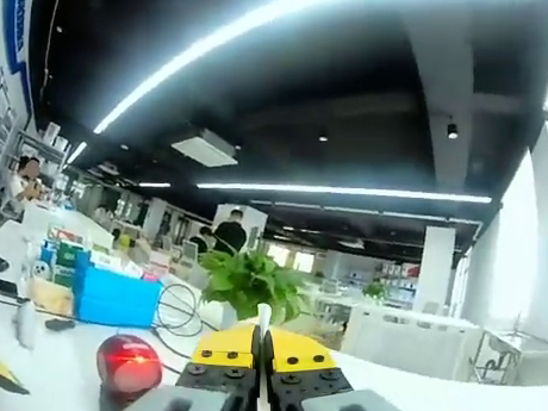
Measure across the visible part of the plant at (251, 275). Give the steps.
Actual span ≈ 19.8 cm
Edges: (251, 251), (251, 316)
Span in pixels = 316 − 251 = 65 px
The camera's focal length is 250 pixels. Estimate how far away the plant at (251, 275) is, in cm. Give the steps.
Distance from the camera = focal length × actual span ÷ span in pixels = 250 × 19.8 ÷ 65 = 76.2 cm
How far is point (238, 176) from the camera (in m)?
4.86
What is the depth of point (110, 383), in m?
0.21
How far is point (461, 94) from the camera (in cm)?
169.2
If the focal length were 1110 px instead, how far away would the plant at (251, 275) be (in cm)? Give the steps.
Distance from the camera = focal length × actual span ÷ span in pixels = 1110 × 19.8 ÷ 65 = 338.1 cm
